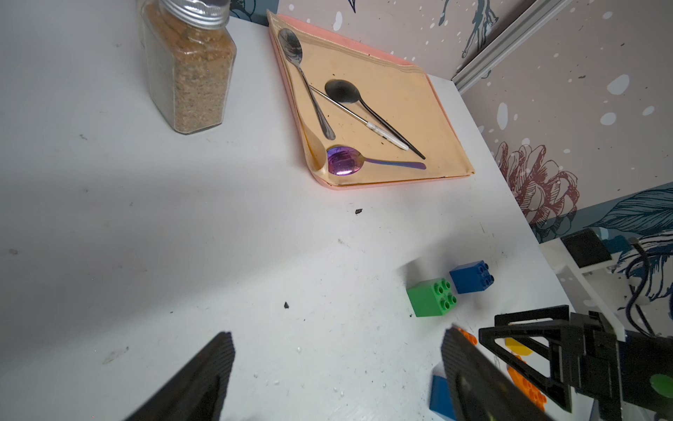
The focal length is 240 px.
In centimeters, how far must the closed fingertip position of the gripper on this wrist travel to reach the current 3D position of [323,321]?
14.3

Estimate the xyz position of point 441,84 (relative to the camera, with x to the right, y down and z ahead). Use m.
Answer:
(0.275, -0.294, 0.610)

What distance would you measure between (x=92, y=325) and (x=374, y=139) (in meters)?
0.349

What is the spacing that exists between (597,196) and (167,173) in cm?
80.1

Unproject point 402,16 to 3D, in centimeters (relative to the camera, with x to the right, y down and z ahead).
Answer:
(13.5, -35.6, 47.5)

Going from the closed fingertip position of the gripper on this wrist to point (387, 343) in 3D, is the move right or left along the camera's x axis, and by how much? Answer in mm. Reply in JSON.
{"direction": "right", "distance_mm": 56}

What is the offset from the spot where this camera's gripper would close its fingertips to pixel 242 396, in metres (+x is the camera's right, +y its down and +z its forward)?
(-0.069, 0.083, 0.081)

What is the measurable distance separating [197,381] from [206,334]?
0.416ft

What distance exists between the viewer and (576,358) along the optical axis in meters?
0.202

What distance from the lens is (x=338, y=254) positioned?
264 millimetres

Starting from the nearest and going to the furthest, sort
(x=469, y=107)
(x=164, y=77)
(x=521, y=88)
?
(x=164, y=77)
(x=521, y=88)
(x=469, y=107)

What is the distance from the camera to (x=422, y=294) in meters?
0.278

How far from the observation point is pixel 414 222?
35.2 centimetres

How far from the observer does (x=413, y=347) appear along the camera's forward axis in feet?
0.888

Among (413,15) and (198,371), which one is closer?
(198,371)

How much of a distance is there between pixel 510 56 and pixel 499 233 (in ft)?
1.497

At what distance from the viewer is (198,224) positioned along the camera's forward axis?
0.667ft

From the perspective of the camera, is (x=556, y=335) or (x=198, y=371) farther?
(x=556, y=335)

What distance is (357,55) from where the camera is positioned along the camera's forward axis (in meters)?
0.431

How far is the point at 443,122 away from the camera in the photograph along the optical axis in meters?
0.497

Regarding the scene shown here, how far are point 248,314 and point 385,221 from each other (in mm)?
200

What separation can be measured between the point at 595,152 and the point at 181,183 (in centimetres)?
78.1

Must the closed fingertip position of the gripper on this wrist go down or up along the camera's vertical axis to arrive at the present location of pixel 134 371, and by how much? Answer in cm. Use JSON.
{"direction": "down", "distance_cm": 5.0}

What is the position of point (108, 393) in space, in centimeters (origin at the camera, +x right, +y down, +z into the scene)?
(-13.8, 10.7, 14.4)

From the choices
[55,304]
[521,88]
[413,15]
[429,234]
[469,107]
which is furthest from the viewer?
[469,107]

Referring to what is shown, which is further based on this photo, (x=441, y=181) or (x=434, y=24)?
(x=434, y=24)

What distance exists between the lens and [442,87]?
605 mm
